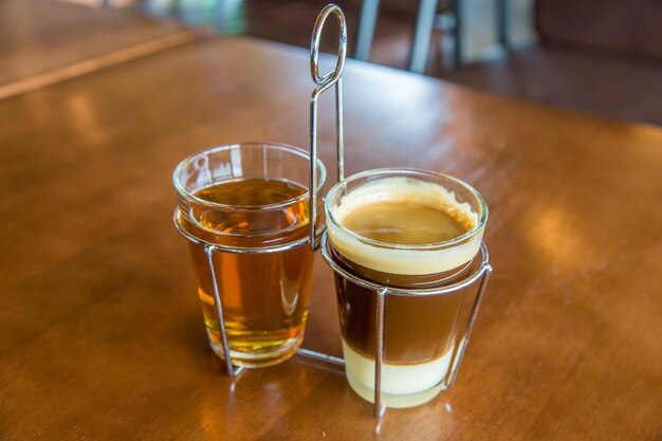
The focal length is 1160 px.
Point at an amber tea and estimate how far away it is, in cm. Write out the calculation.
Location: (258, 271)
Endpoints: (245, 146), (260, 364)
Size in the image = √((260 - 245)² + (364 - 146)²) = 219 px
Physical size ≈ 9.9 cm
Distance = focal length · physical size / size in the image = 1160 · 9.9 / 219 = 52.4 cm
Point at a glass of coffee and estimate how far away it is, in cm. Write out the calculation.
Location: (411, 275)
Endpoints: (403, 406), (405, 169)
Size in the image = √((405 - 403)² + (406 - 169)²) = 237 px
Physical size ≈ 10.3 cm
Distance = focal length · physical size / size in the image = 1160 · 10.3 / 237 = 50.4 cm
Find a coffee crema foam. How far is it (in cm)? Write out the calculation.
Location: (404, 253)
Endpoints: (327, 221), (481, 236)
Size in the image = √((481 - 327)² + (236 - 221)²) = 155 px
Physical size ≈ 6.4 cm
Distance = focal length · physical size / size in the image = 1160 · 6.4 / 155 = 47.9 cm
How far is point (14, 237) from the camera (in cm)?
64.3
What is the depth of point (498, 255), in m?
0.64
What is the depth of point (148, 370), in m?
0.54
